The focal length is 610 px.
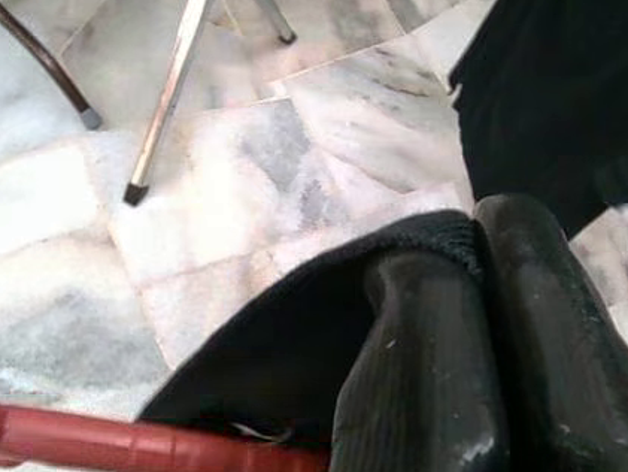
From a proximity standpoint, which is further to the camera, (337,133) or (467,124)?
(337,133)

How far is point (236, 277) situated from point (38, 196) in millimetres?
308

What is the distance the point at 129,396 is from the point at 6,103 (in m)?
0.501

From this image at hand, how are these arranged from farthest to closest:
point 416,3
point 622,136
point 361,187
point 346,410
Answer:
point 416,3, point 361,187, point 622,136, point 346,410

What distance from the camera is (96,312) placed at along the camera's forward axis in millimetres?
854

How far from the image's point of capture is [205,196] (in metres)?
0.970

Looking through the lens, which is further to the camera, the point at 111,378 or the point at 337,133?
the point at 337,133

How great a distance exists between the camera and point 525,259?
73 mm

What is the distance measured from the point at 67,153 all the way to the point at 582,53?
0.740 metres

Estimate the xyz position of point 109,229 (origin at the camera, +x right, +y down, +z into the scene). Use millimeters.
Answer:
(-297, -9, 915)

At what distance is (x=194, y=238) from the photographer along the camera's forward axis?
0.932m

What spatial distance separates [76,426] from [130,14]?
1104 mm

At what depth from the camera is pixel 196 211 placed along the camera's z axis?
954mm

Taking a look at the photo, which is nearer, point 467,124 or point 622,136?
point 622,136

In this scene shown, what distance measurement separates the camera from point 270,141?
104.5 centimetres

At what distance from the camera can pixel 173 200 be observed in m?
0.956

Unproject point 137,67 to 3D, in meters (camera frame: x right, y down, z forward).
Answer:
(-0.293, -0.281, 1.060)

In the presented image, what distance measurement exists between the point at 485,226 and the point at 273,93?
104.6 cm

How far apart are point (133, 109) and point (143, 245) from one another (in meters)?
0.247

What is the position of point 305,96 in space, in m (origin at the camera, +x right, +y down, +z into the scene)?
(-0.014, -0.250, 1.108)

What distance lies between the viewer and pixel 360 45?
3.944ft

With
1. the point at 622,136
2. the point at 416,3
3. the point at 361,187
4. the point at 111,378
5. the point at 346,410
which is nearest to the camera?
the point at 346,410

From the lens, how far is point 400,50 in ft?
3.998
